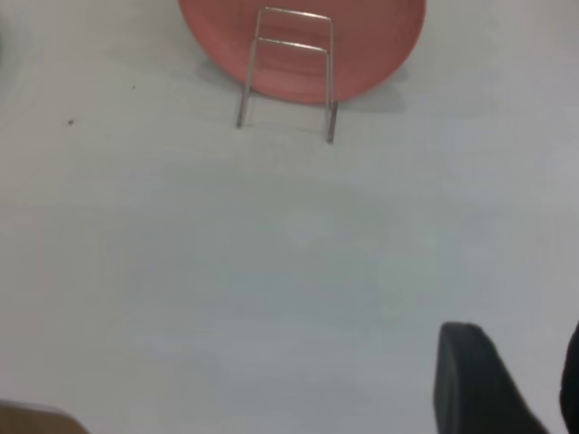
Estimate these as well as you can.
(1) I'd like to know which is nearer the camera: point (419, 373) or point (222, 22).
a) point (222, 22) b) point (419, 373)
Solution: b
(2) How far away does point (99, 348) sit from the point where this was shot?
a) 0.94 m b) 0.43 m c) 2.04 m d) 4.46 m
Solution: b
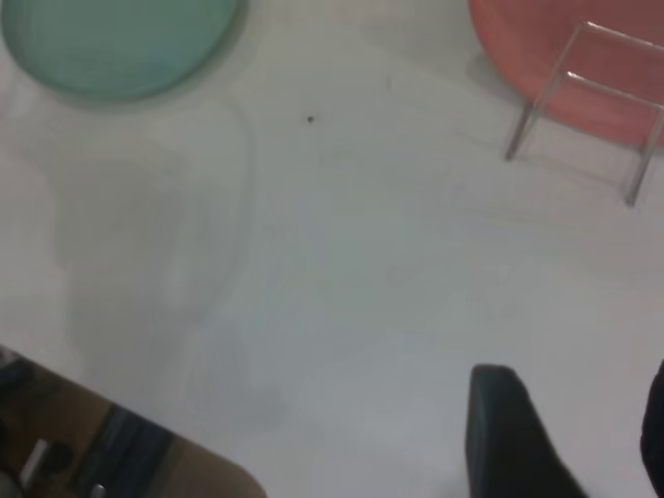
(3) How far away does point (275, 372) sit from the point where this was shot?
a) 0.62 m b) 0.42 m c) 0.90 m d) 1.32 m
Solution: b
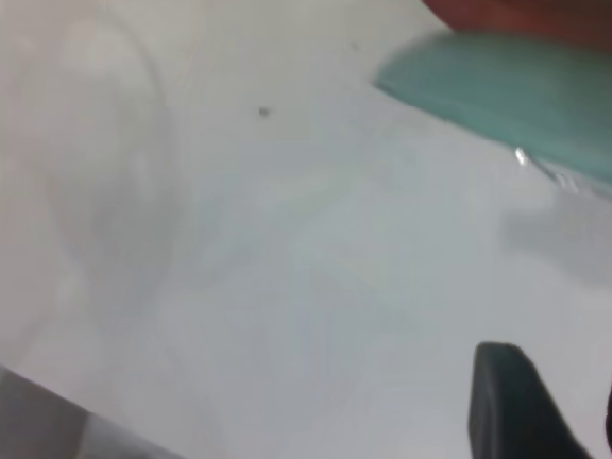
(4) How far away does point (600, 284) sit from the point where this was shot?
a) 1.39 m b) 0.34 m c) 0.69 m
Solution: b
